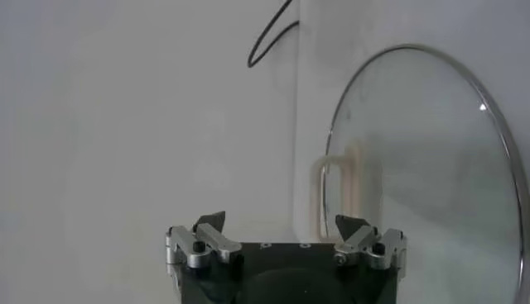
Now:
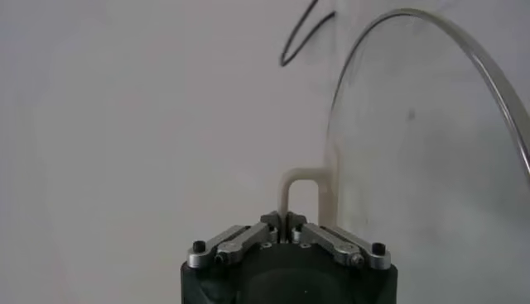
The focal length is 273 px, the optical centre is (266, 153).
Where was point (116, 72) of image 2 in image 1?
[87, 62]
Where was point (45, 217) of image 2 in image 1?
[4, 204]
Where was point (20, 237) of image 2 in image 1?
out of view
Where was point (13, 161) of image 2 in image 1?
out of view
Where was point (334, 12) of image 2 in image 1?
[298, 21]
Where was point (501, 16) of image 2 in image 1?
[401, 50]
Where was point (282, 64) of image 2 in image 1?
[249, 65]
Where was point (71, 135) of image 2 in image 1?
[37, 121]
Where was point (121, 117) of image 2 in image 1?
[91, 107]
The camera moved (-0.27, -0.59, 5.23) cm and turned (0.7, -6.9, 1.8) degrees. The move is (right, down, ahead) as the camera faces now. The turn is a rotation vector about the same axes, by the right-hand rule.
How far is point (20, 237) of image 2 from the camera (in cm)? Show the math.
Match in image 1: out of view, so can't triangulate
Estimated depth: about 56.2 cm
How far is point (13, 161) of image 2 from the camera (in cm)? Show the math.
Match in image 1: out of view, so can't triangulate
Estimated depth: about 55.1 cm
